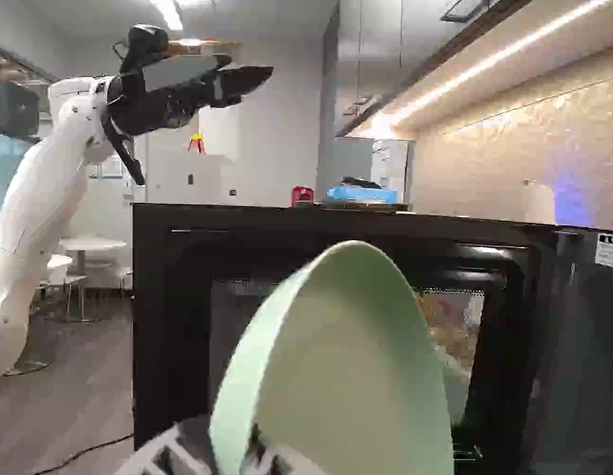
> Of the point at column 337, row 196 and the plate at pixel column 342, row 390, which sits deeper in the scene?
point at column 337, row 196
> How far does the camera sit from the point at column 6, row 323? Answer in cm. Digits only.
49.1
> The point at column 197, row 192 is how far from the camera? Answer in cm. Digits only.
489.3
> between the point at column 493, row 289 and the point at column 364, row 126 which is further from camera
point at column 364, row 126
